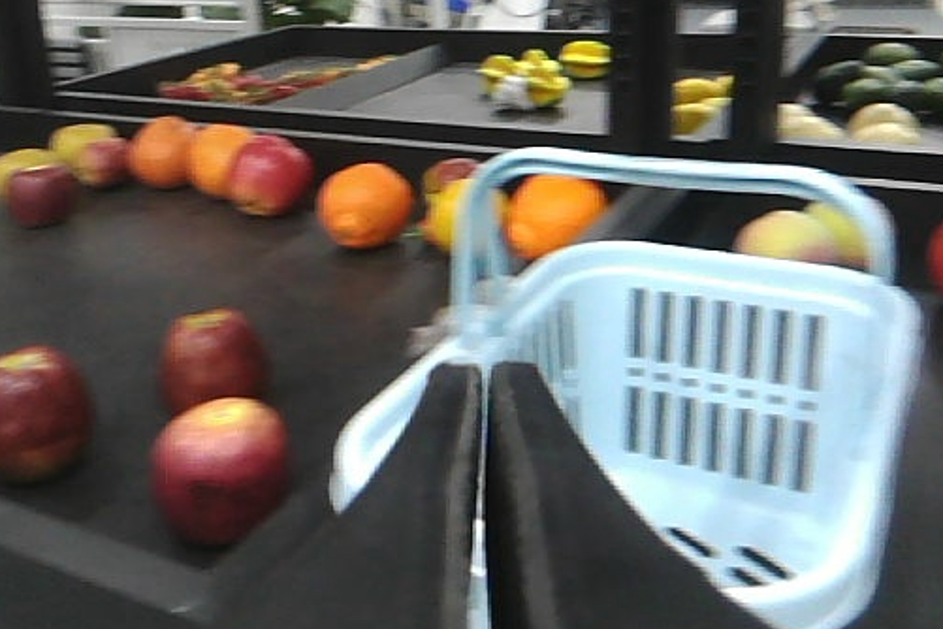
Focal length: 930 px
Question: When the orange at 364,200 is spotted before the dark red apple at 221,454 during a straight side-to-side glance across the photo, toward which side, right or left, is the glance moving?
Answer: Left.

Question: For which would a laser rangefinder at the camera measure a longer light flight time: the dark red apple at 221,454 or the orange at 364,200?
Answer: The orange.

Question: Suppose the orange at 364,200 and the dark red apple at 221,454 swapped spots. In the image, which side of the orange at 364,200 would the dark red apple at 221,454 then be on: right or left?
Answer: Right.

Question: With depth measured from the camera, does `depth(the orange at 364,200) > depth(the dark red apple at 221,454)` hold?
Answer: Yes.

